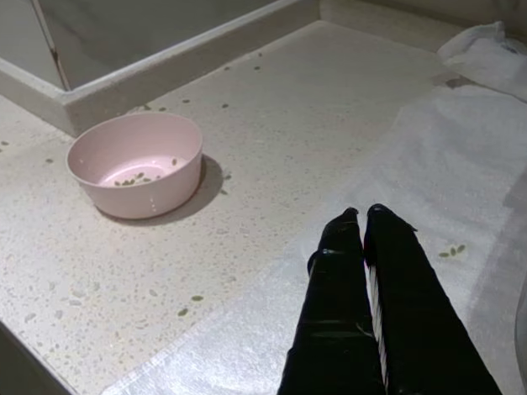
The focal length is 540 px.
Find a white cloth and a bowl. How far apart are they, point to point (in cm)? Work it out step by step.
White cloth: pixel (463, 169), depth ≈ 50.7 cm
Bowl: pixel (134, 154), depth ≈ 53.1 cm
Offset across the image ≈ 32.0 cm
Depth offset = 53.1 - 50.7 = 2.4 cm
Total distance = √(offset across the image² + depth offset²) = √(32.0² + 2.4²) = 32.1 cm
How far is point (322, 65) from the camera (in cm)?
68.7
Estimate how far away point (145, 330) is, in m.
0.390
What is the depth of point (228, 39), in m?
0.683
